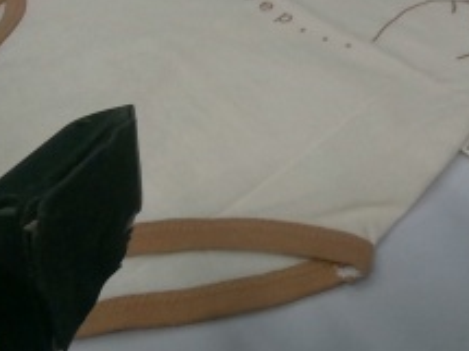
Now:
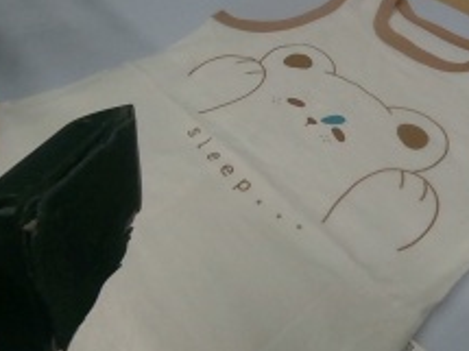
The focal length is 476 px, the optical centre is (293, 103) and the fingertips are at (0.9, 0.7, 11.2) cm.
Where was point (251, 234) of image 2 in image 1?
[298, 53]
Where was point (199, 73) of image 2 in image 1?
out of view
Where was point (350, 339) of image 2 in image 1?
[415, 124]
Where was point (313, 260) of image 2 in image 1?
[366, 69]
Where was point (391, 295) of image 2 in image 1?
[455, 90]
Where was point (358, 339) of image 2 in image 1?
[425, 123]
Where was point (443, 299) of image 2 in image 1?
out of view
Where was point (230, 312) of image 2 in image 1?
[282, 111]
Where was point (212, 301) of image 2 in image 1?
[262, 104]
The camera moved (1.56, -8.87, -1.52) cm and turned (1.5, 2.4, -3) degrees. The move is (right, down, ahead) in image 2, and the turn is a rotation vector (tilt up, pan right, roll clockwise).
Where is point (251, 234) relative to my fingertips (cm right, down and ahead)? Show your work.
In image 1: (298, 53)
Lens distortion: small
Corrected for the turn = (298, 53) rotated by (-1.5, -2.4, 3) degrees = (280, 65)
Disparity in y = 65 − 234 = -169 px
Pixels from centre = 65 − 103 = -38 px
Depth = (focal length × move down − pixels from centre × move ahead) / disparity = (476 × (-8.87) − (-38) × (-1.52)) / (-169) = (-4222.12 − 57.76) / (-169) = -4279.88 / (-169) = 25.3 cm
Right of the camera = (x − centre x) × depth / focal length = (251 − 293) × 25.3 / 476 = -2.2 cm
Down from the camera = (y − centre y) × depth / focal length = (234 − 103) × 25.3 / 476 = 7.0 cm
From the fingertips = (right, down, depth) − fingertips = (-2.2, 7.0, 25.3) − (0.9, 0.7, 11.2) = (-3.1, 6.3, 14.1) cm
Would the fingertips close on that exact spot? no
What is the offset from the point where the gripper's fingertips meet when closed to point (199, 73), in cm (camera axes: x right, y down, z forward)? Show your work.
In image 1: out of view, so can't triangulate
Depth by eye ≈ 36.0 cm
Right of the camera = (x − centre x) × depth / focal length = (199 − 293) × 36.0 / 476 = -7.1 cm
Down from the camera = (y − centre y) × depth / focal length = (73 − 103) × 36.0 / 476 = -2.3 cm
From the fingertips = (right, down, depth) − fingertips = (-7.1, -2.3, 36.0) − (0.9, 0.7, 11.2) = (-8.0, -3.0, 24.8) cm
Would the fingertips close on that exact spot? no
